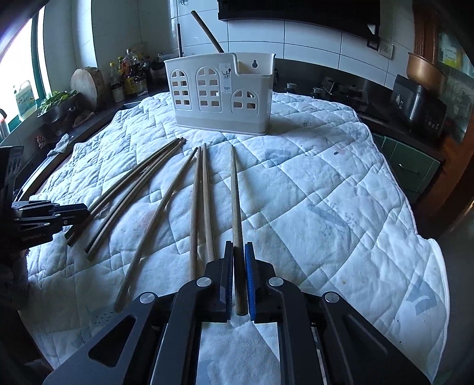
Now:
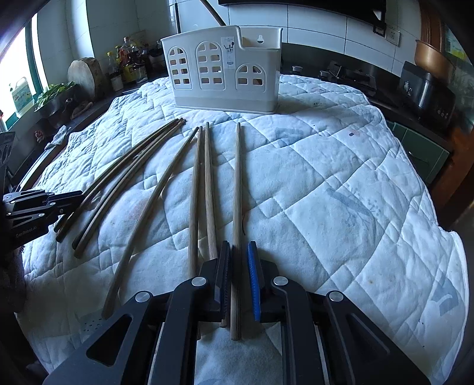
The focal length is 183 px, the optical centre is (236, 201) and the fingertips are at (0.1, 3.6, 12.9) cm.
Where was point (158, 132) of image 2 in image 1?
[161, 150]
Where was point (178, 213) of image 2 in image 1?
[180, 224]
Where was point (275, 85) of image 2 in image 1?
[267, 107]
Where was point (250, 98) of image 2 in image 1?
[244, 120]
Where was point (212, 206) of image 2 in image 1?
[209, 218]
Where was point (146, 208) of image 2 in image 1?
[153, 219]
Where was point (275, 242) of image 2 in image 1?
[260, 248]
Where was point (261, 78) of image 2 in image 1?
[254, 103]
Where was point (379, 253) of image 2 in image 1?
[353, 259]
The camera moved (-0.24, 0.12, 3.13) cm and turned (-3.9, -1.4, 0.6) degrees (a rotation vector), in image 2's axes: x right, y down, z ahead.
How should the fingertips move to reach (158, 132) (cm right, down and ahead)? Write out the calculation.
Same point in image 1: (161, 150)
Lens distortion: too large to triangulate
Estimated depth ≈ 22.8 cm
Right of the camera ≈ -11.0 cm
Down from the camera ≈ -9.8 cm
From the fingertips = (right, down, depth) − fingertips = (-11.0, -9.8, 22.8) − (0.1, 3.6, 12.9) = (-11.1, -13.4, 9.9) cm
Between the fingers? no
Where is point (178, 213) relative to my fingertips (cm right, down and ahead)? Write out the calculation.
Same point in image 1: (180, 224)
Lens distortion: small
With the camera's turn undone = (180, 224) rotated by (3.9, 1.4, -0.6) degrees = (185, 212)
Shift in x = 185 − 178 = 7 px, too small to triangulate
Estimated depth ≈ 14.9 cm
Right of the camera ≈ -4.9 cm
Down from the camera ≈ 1.0 cm
From the fingertips = (right, down, depth) − fingertips = (-4.9, 1.0, 14.9) − (0.1, 3.6, 12.9) = (-5.0, -2.6, 2.0) cm
Between the fingers? no
